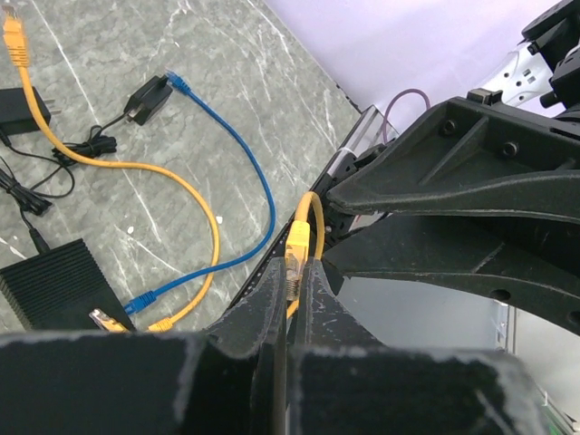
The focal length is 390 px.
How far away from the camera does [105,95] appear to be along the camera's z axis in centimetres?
46.2

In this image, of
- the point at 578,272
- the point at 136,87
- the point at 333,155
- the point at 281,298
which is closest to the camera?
the point at 281,298

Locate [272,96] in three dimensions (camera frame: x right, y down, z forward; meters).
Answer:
(-0.028, -0.197, 0.641)

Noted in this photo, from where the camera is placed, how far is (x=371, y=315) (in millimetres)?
579

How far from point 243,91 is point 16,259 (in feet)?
1.246

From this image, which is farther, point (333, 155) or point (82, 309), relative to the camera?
point (333, 155)

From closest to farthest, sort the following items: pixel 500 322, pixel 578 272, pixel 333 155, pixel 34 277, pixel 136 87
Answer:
pixel 578 272
pixel 34 277
pixel 136 87
pixel 333 155
pixel 500 322

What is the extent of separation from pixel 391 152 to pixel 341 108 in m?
0.621

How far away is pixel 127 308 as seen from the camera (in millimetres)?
369

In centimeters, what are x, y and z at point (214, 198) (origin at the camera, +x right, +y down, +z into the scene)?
(-9.3, -2.3, 49.6)

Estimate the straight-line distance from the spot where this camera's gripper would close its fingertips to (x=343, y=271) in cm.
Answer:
2.6

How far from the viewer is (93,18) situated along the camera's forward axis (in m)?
0.493

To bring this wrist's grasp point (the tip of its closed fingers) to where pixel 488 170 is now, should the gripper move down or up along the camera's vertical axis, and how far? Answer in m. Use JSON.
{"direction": "up", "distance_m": 0.038}

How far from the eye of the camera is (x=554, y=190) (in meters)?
0.134

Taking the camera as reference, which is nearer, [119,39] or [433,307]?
[119,39]

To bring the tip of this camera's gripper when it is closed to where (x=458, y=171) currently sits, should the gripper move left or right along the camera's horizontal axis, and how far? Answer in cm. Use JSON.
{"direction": "right", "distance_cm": 6.5}

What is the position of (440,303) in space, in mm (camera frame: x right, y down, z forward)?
(280, 158, 705)

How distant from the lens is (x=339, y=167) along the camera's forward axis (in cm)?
66.7

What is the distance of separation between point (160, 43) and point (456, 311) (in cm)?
67.3

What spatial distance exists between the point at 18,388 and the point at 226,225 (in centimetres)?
46.2

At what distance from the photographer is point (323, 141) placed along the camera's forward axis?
677 mm

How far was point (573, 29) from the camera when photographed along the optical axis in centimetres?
41.7

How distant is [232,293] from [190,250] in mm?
69

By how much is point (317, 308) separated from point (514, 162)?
117 mm

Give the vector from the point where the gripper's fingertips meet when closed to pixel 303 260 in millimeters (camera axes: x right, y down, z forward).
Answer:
(1, -2, -4)

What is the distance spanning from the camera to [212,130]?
0.537 m

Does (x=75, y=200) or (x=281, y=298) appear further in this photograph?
(x=75, y=200)
